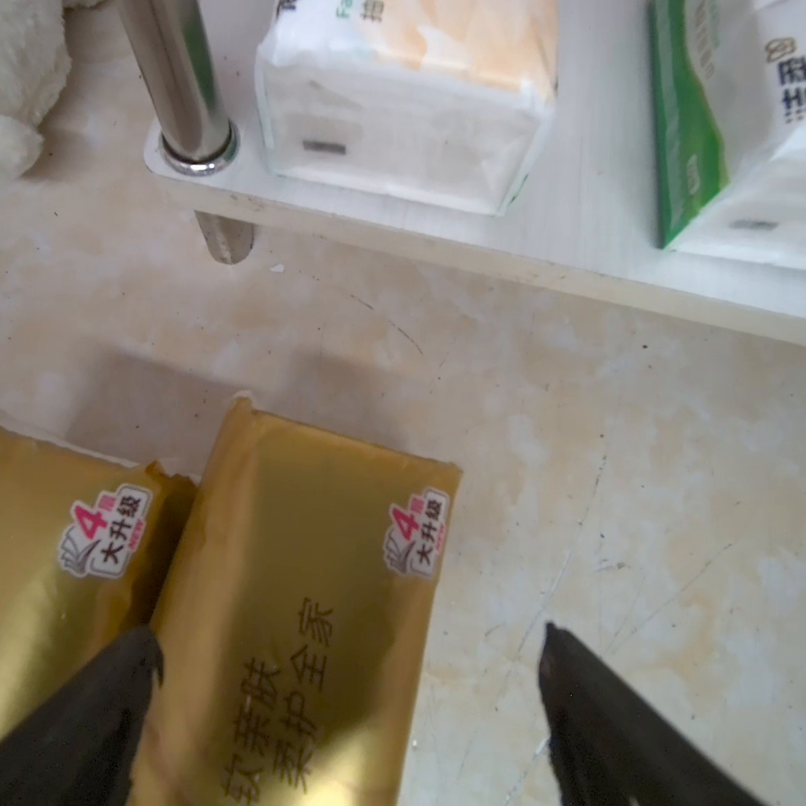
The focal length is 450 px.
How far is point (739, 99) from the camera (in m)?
0.15
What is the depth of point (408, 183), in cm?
16.5
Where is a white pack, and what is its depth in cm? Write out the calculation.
Position in the image: (408, 93)
Edge pixels: (258, 107), (553, 107)
Apparent size = 553 - 258 = 295 px
Physical size: about 8.9 cm
Distance from the camera = focal length * physical size / apparent size = 450 * 8.9 / 295 = 13.6 cm
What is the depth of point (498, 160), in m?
0.15
